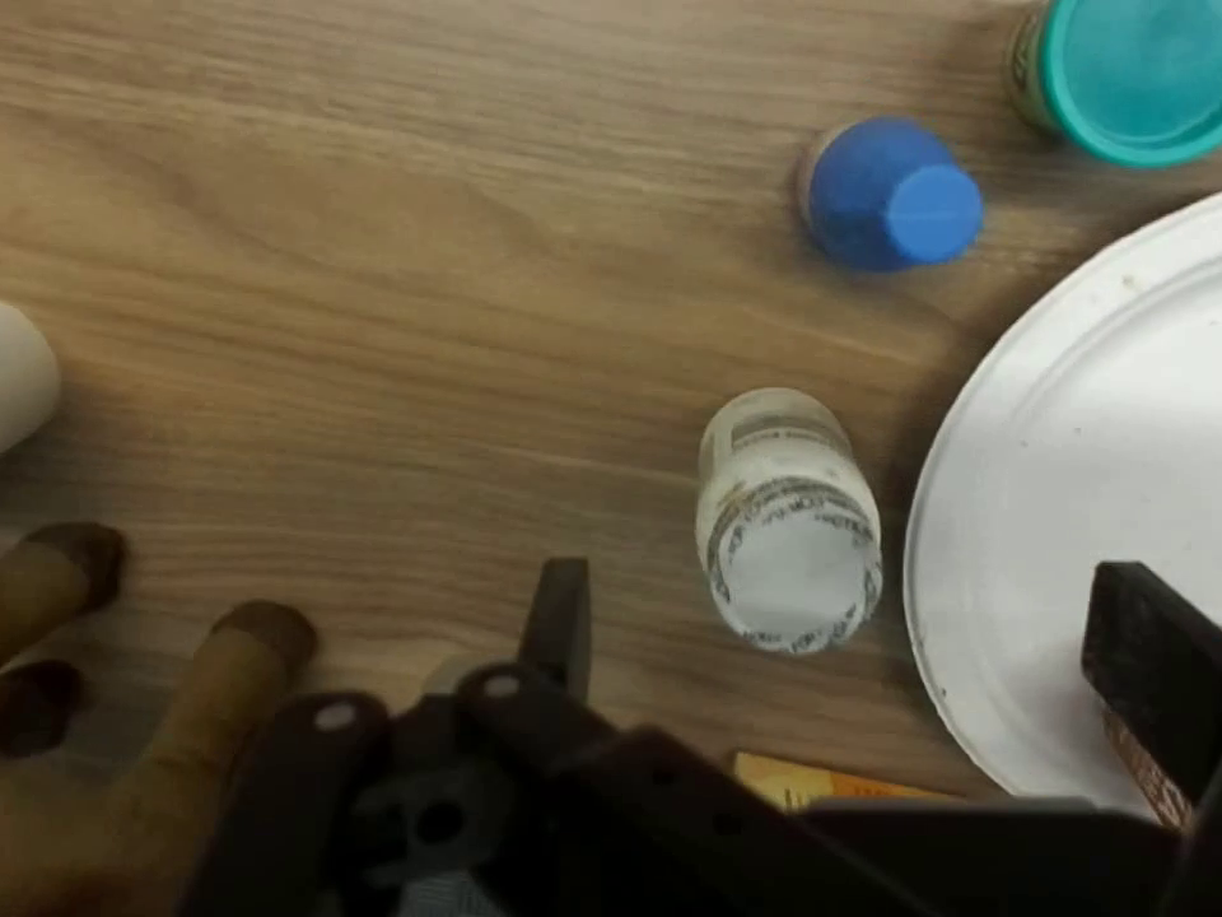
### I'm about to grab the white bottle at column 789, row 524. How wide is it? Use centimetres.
approximately 4.3 centimeters

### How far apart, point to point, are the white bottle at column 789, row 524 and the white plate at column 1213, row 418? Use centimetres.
approximately 15.5 centimeters

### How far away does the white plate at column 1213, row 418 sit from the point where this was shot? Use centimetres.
approximately 27.7 centimeters

